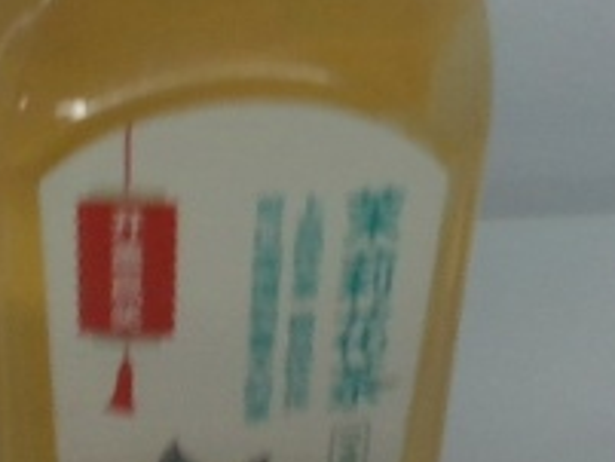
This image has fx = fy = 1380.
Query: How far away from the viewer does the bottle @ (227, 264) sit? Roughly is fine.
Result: Roughly 0.15m.
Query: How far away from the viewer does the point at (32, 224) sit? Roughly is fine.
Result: Roughly 0.14m.
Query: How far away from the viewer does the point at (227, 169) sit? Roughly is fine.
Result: Roughly 0.14m.
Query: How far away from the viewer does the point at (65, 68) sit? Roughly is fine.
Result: Roughly 0.14m.
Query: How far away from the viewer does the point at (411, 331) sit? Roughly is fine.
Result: Roughly 0.17m.
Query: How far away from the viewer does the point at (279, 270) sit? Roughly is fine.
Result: Roughly 0.15m.
